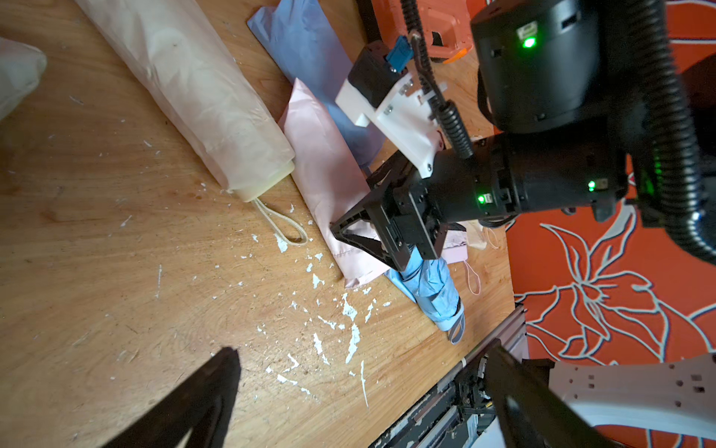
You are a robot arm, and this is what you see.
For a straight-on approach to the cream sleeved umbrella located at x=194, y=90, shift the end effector 4.2 inches left and 3.3 inches up.
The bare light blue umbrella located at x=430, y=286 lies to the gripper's right.
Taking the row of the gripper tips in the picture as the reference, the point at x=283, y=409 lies below it.
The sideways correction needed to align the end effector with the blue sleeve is 1.9 inches left.
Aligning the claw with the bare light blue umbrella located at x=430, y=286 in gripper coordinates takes 3.4 inches right and 5.1 inches down.
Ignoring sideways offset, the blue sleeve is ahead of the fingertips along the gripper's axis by 8.2 inches.
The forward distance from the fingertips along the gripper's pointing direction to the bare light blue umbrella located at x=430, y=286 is 7.3 inches.
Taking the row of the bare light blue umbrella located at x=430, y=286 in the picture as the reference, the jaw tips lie below it.
